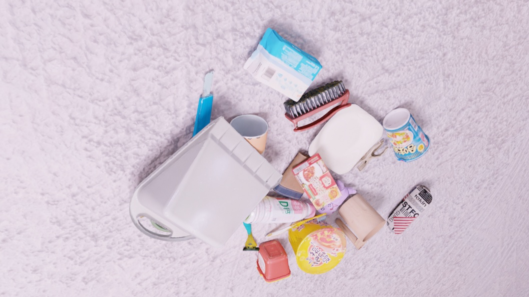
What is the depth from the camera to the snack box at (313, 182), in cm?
110.1
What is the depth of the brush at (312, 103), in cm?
97.8
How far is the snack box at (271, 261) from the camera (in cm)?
120.8
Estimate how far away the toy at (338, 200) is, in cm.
120.2
